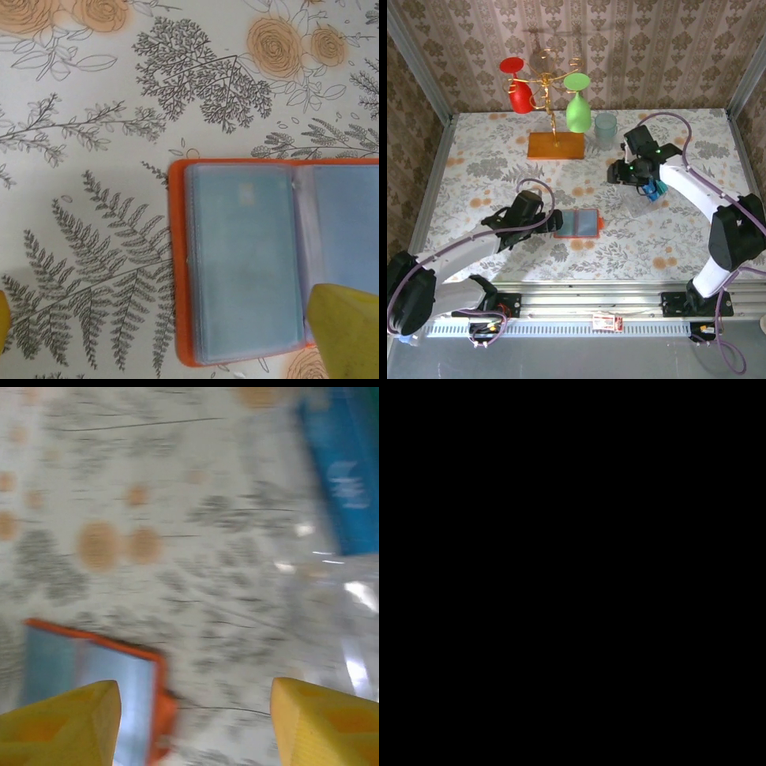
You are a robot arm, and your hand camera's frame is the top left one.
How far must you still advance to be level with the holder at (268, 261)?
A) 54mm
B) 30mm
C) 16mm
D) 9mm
A) 54mm
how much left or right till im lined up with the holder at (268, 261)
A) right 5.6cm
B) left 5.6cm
A) right 5.6cm
